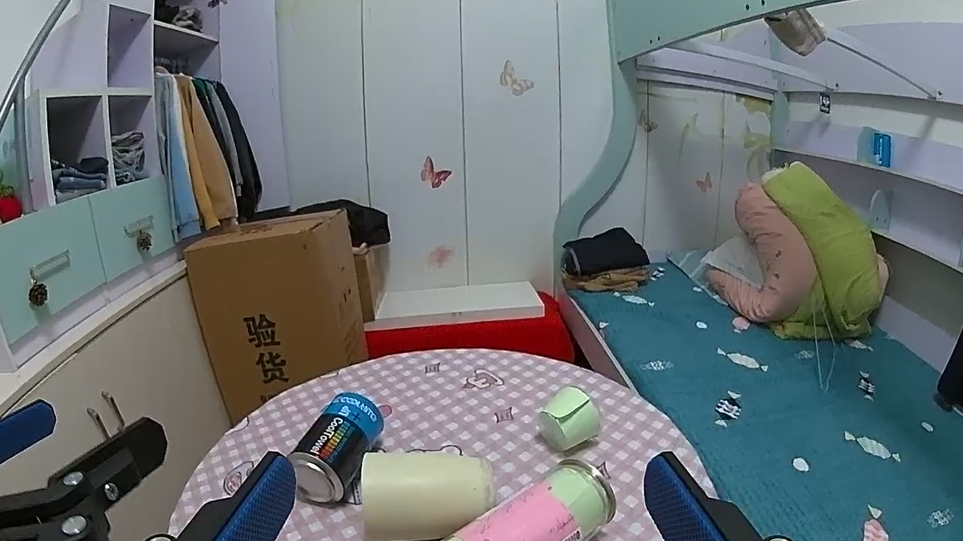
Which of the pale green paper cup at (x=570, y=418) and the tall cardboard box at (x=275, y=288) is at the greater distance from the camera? The tall cardboard box.
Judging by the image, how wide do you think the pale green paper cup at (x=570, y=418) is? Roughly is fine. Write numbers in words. Seven centimetres.
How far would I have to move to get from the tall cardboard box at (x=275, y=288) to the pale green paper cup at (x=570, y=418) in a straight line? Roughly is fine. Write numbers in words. Ninety-seven centimetres.
